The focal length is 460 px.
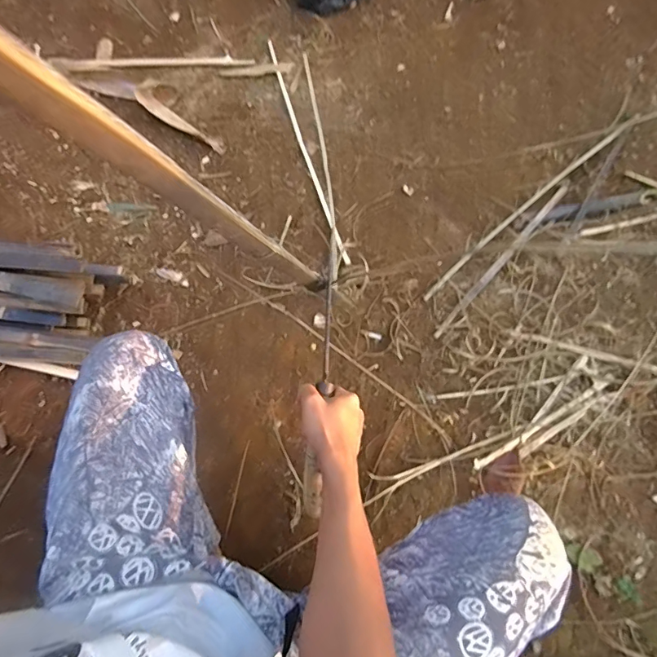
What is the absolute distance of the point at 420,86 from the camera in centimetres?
118.8

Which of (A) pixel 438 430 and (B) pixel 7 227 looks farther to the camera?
(B) pixel 7 227

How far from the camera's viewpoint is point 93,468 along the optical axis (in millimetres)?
547

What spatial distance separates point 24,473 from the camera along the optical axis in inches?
33.27

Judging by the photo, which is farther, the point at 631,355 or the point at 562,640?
the point at 631,355

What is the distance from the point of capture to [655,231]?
1.016m

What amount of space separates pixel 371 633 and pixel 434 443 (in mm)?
478

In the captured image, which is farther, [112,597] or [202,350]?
[202,350]

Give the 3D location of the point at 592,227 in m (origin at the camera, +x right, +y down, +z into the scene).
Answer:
(0.586, -0.224, 1.017)

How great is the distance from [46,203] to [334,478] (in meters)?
0.999

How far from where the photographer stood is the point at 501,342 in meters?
0.904

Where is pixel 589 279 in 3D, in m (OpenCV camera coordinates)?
(0.552, -0.102, 0.967)

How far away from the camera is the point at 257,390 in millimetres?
879

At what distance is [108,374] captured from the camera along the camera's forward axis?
0.599 metres

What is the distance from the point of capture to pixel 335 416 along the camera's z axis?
0.535 m

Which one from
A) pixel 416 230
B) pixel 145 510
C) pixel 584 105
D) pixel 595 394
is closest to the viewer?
pixel 145 510

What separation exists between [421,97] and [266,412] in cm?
89.1

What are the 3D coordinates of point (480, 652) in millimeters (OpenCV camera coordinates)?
(151, 321, 453)

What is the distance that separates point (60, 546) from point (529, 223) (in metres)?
1.012

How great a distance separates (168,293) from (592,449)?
88.2cm

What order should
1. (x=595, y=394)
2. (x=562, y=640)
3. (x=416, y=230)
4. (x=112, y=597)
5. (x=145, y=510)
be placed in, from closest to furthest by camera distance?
(x=112, y=597) < (x=145, y=510) < (x=562, y=640) < (x=595, y=394) < (x=416, y=230)

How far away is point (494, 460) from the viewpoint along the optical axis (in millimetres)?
801

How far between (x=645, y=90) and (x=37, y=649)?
1.553m
